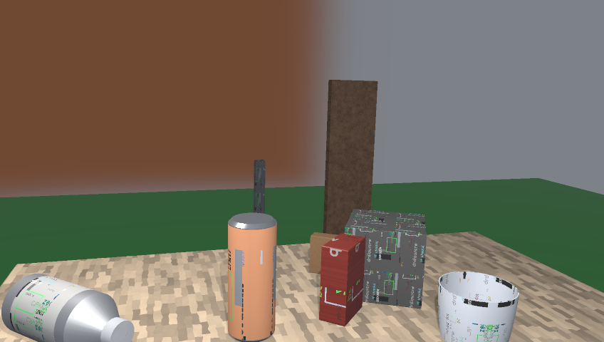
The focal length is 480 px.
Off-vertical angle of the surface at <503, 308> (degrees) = 3
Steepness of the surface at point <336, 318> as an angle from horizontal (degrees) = 90
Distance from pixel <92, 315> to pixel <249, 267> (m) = 0.158
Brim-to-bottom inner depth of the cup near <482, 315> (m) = 0.056
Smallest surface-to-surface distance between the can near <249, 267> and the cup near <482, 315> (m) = 0.184
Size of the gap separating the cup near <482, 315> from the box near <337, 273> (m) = 0.093
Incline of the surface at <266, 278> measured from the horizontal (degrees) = 90
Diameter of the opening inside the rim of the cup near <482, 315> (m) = 0.083
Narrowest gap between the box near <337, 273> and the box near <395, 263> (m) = 0.008
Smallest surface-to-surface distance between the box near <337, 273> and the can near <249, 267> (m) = 0.058
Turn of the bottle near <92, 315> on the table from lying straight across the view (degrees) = 28
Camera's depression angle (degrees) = 10
